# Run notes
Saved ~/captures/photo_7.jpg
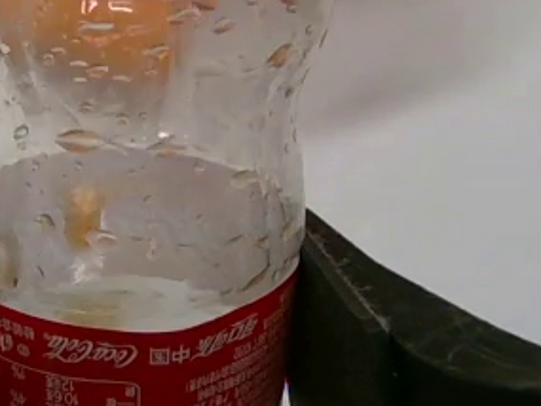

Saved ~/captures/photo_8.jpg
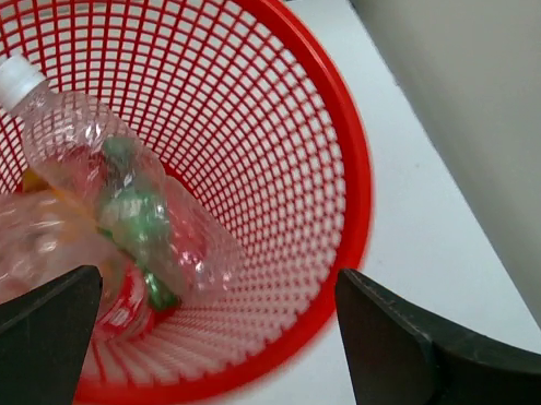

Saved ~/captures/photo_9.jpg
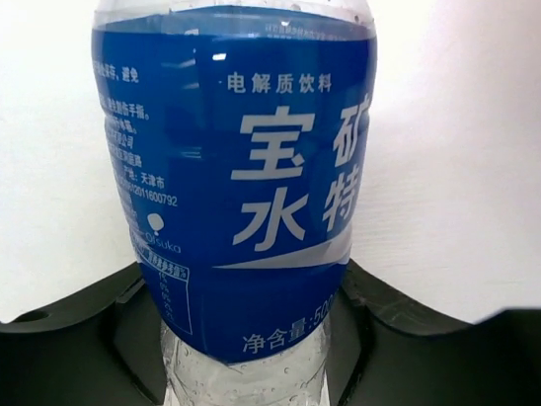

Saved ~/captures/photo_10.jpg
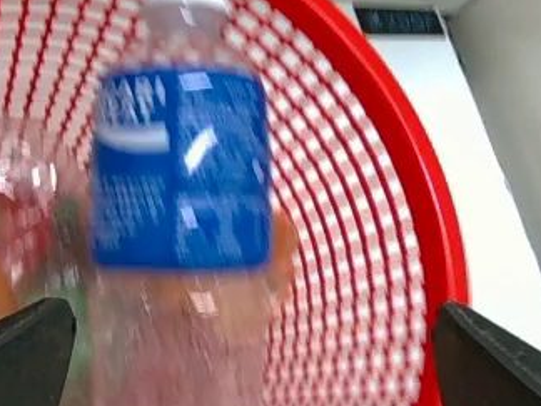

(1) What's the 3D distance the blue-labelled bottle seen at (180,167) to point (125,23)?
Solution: 14.3 cm
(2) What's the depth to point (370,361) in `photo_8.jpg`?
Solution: 11.4 cm
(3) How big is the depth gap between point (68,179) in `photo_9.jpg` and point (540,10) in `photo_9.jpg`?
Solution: 3.2 cm
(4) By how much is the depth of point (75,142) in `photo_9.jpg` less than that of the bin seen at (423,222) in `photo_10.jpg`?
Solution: 7.2 cm
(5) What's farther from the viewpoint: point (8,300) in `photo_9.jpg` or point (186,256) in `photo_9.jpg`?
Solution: Point (8,300) in `photo_9.jpg`
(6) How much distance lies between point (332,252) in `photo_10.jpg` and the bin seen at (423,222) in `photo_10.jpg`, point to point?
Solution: 4.4 cm
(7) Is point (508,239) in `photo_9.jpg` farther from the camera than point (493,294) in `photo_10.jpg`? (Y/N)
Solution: N
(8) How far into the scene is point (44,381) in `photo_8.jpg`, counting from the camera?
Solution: 10.1 cm
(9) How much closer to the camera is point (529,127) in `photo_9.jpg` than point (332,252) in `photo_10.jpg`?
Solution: 9.5 cm
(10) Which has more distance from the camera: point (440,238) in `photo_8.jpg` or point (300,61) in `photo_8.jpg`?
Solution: Point (440,238) in `photo_8.jpg`
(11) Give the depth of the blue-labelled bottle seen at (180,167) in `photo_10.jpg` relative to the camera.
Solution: 21.5 cm
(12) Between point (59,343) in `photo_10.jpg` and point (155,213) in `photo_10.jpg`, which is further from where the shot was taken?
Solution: Point (155,213) in `photo_10.jpg`
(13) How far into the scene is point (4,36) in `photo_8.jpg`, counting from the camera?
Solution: 27.4 cm
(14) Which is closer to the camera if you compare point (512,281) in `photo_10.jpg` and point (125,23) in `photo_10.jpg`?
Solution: Point (125,23) in `photo_10.jpg`
